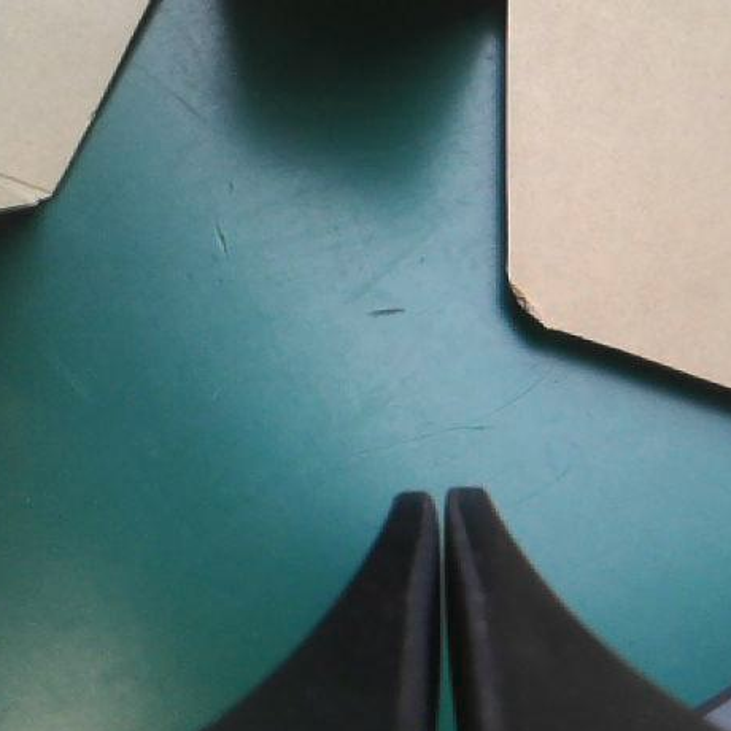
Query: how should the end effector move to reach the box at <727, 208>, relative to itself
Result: Right by 8.6 centimetres; up by 2.6 centimetres; forward by 12.9 centimetres
